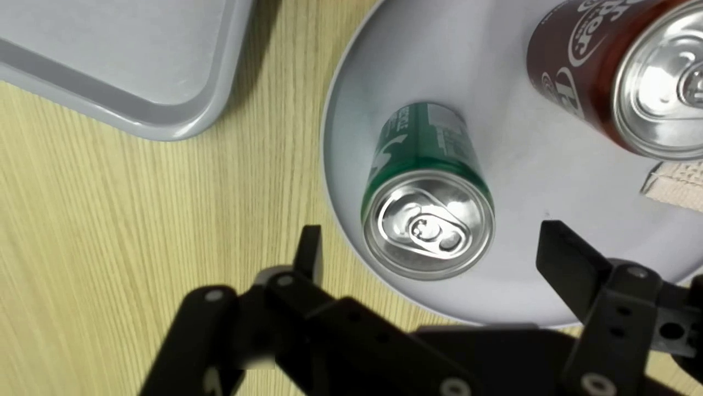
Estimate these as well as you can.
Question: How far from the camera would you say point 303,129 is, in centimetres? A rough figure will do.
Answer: 27 centimetres

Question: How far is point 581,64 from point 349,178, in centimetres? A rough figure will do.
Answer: 15 centimetres

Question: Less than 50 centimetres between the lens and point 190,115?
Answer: yes

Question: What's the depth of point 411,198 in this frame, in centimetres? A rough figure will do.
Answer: 16 centimetres

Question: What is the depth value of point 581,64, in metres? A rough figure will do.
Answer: 0.15 metres

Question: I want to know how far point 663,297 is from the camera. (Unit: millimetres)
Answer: 111 millimetres

